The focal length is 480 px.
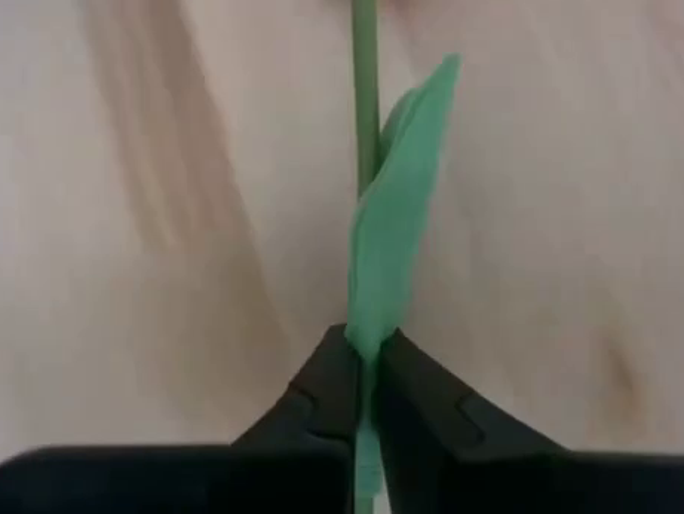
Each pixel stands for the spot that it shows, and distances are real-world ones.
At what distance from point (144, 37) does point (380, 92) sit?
0.176ft

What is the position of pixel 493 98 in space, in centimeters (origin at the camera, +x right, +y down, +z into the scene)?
(3.1, -3.3, 10.1)

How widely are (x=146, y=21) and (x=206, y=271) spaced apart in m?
0.057

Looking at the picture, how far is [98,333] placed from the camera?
11.1 cm

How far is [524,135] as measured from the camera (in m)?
0.101

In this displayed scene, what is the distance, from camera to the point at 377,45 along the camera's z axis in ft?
0.333

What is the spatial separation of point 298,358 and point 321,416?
44 mm

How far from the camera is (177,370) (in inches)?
4.34

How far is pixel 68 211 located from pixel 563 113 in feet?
0.364

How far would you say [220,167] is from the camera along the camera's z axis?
10.6 cm

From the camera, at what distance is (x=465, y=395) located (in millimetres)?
72

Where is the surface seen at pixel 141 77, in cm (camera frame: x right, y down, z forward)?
(-4.5, -4.0, 10.5)

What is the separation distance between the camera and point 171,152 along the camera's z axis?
106mm

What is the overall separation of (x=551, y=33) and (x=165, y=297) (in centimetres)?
10.0

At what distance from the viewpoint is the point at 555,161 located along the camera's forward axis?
0.101m

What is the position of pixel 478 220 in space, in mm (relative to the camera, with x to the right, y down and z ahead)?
(29, -8, 103)

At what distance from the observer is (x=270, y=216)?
106 millimetres

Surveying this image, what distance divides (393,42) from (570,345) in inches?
2.93
